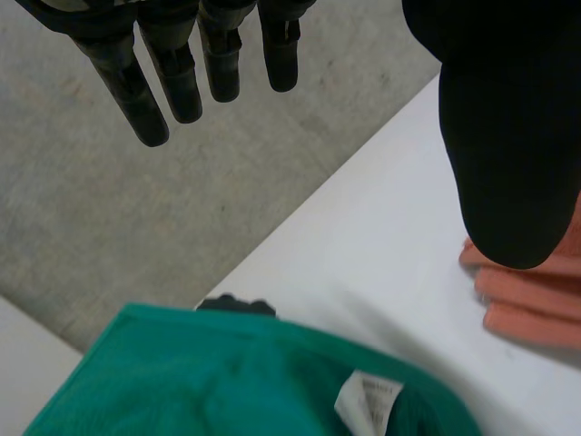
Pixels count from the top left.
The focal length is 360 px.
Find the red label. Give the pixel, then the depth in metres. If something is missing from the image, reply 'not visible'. not visible
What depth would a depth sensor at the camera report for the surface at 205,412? roughly 0.253 metres
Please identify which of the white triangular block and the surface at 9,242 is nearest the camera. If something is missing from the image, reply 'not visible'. not visible
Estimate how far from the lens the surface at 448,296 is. roughly 0.284 metres
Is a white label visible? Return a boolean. true
